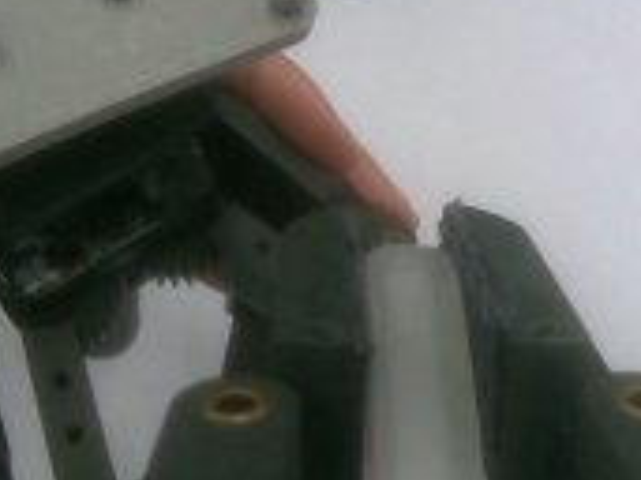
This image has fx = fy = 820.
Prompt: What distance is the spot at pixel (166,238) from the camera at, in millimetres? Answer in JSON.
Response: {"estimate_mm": 170}

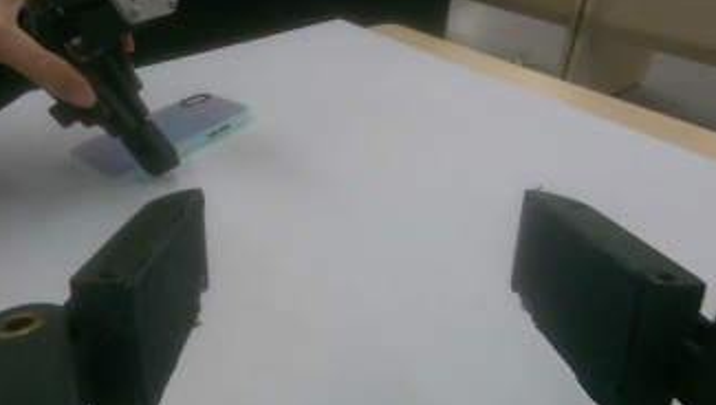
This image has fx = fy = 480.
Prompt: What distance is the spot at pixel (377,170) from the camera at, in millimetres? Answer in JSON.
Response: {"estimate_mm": 374}

